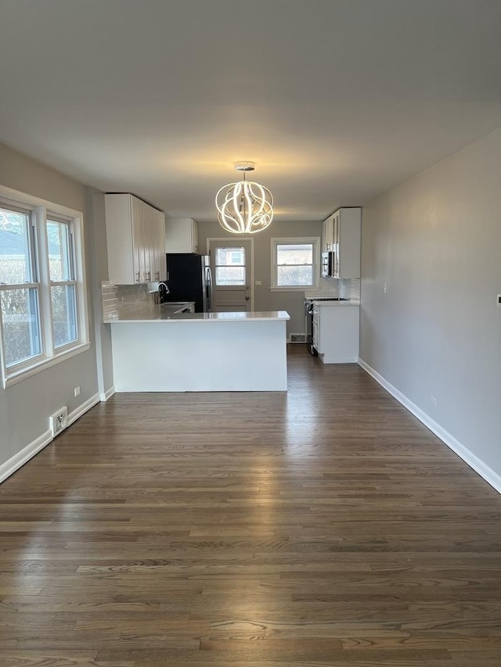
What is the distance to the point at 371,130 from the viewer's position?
9.70 ft

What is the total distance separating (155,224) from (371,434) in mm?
4042

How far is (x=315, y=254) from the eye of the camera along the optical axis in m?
8.61

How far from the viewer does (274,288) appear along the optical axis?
28.4ft

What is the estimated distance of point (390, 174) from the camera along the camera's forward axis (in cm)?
436

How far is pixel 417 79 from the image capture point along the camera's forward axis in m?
2.16

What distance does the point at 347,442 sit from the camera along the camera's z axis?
3.81m

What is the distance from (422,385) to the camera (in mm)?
4277

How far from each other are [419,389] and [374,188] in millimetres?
2296

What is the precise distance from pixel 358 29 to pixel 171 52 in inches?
29.6

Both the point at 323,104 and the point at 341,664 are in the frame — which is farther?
the point at 323,104

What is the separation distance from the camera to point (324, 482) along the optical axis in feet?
10.1

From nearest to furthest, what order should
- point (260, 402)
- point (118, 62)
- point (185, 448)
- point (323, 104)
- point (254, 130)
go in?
point (118, 62), point (323, 104), point (254, 130), point (185, 448), point (260, 402)

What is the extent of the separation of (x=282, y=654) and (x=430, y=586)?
0.78 metres

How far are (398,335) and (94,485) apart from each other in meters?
3.44

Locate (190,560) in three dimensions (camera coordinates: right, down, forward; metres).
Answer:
(-0.30, 1.13, 2.28)

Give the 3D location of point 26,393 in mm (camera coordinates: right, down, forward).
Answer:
(-1719, 462, 3516)

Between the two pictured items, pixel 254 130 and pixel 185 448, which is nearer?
pixel 254 130

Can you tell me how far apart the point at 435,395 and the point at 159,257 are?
13.4ft

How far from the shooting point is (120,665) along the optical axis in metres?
1.67

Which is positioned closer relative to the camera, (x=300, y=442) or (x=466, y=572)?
(x=466, y=572)

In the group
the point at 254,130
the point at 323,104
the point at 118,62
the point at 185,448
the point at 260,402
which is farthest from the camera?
the point at 260,402

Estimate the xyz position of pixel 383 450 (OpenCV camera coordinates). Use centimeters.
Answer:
(106, 92, 363)
